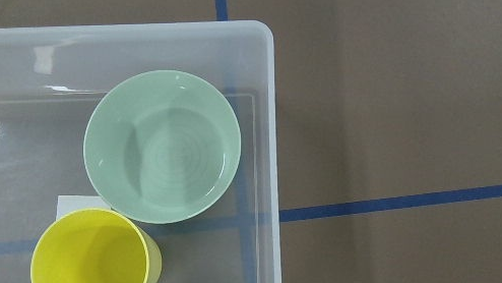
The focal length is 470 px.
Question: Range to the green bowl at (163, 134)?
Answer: About 407 millimetres from the camera.

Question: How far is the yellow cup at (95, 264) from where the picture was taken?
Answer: 377 millimetres from the camera.

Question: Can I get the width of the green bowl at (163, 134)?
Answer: That'd be about 122 millimetres.

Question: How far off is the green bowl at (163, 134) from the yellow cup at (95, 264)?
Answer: 119 millimetres or so.

